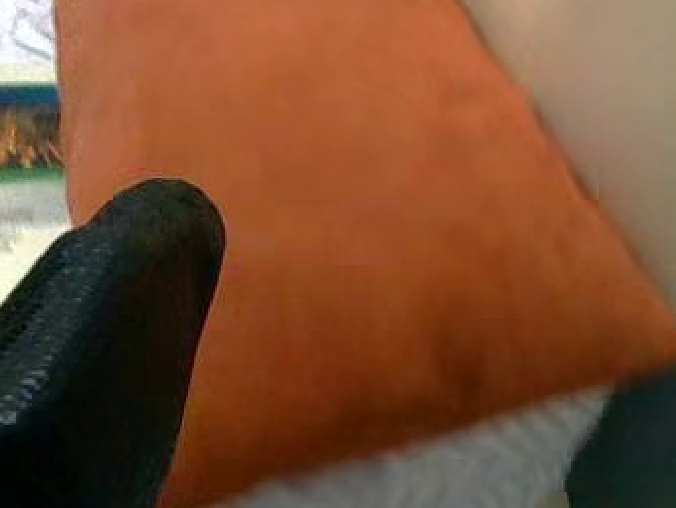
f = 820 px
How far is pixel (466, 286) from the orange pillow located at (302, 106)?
10.6cm.
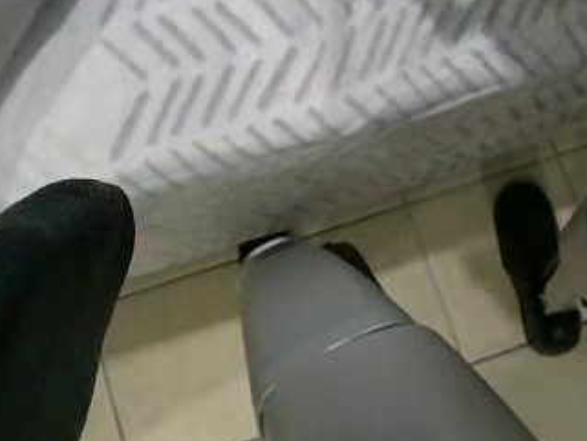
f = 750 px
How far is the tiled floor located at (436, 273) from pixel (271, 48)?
49.8cm.
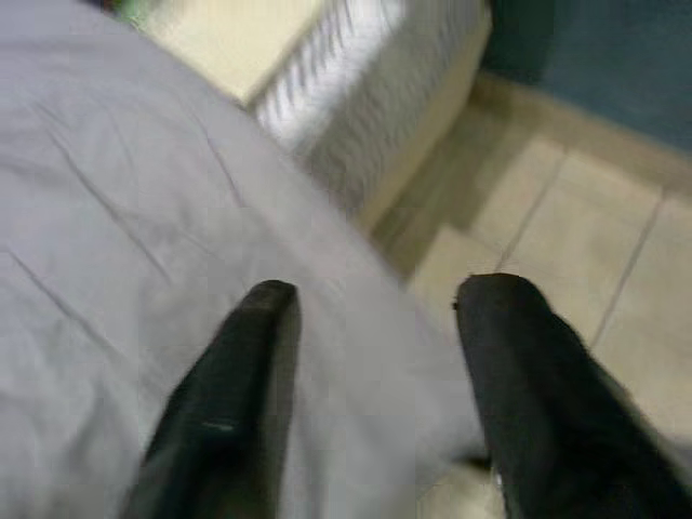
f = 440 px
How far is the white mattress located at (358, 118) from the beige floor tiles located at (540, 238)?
50.4cm.
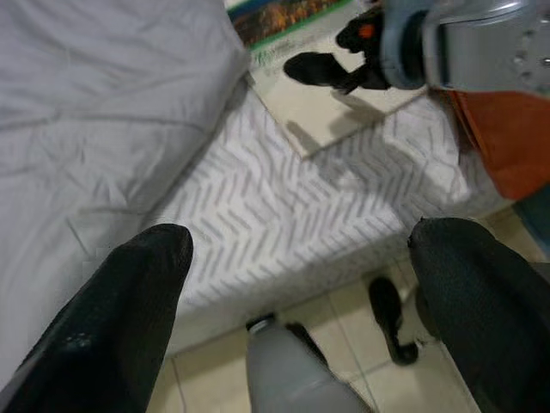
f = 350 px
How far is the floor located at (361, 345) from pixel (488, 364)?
79.0cm.
